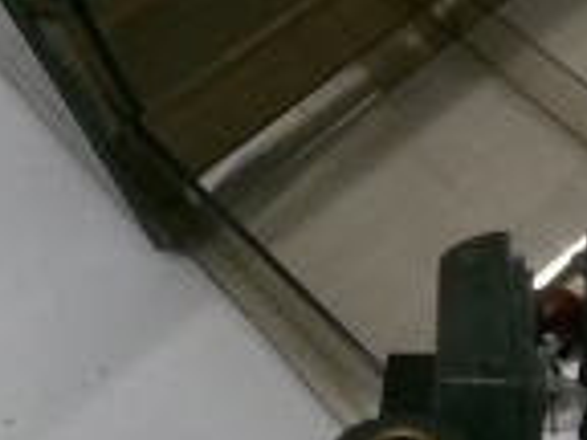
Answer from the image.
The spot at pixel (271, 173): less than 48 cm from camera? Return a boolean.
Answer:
true
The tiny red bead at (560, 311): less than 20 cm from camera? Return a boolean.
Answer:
true
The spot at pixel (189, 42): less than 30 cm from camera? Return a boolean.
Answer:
true
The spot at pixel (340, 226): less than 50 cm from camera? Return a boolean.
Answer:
true
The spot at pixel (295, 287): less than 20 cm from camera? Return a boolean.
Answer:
true
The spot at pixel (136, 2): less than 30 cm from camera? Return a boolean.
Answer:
true
